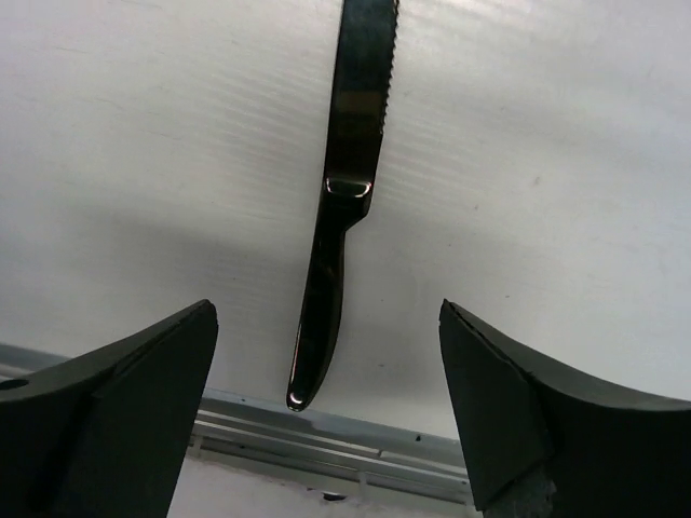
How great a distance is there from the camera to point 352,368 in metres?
0.195

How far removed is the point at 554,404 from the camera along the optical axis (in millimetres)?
70

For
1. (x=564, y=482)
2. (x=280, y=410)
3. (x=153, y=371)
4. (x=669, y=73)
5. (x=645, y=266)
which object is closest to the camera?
(x=564, y=482)

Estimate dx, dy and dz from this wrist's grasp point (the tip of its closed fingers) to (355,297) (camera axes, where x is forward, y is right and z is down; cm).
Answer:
(2.9, 1.0, -0.3)

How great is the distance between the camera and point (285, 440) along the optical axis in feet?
0.727

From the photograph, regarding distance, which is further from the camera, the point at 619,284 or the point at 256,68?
the point at 619,284

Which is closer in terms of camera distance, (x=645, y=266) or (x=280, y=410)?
(x=645, y=266)

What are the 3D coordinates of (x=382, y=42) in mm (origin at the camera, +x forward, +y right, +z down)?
(135, 12, -71)

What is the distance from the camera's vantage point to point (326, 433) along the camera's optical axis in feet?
0.712

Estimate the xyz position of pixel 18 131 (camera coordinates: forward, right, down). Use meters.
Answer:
(0.151, -0.118, -0.049)

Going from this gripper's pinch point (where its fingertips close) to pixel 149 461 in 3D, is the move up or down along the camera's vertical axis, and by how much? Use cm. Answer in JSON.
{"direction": "down", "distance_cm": 3.0}

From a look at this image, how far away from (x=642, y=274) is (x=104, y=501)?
19.5 cm

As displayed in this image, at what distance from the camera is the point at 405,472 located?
231 mm

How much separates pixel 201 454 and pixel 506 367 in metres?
0.191

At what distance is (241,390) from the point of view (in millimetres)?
203

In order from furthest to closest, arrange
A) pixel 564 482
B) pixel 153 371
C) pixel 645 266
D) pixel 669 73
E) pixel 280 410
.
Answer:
pixel 280 410, pixel 645 266, pixel 669 73, pixel 153 371, pixel 564 482

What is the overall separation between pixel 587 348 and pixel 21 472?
20.0cm

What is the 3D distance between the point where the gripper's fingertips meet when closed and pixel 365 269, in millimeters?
31

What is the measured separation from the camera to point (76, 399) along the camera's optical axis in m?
0.072

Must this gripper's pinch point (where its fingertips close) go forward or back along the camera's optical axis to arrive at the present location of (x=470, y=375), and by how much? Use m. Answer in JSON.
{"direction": "back", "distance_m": 0.033}

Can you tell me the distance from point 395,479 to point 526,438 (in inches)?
6.96

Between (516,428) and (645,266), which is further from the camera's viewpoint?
(645,266)

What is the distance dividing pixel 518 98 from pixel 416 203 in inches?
1.94

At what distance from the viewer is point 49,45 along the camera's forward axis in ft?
0.454

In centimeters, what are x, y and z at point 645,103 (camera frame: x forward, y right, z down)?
(14.2, 10.2, -5.5)

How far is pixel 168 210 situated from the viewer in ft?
0.536

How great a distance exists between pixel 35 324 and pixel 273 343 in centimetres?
10.8
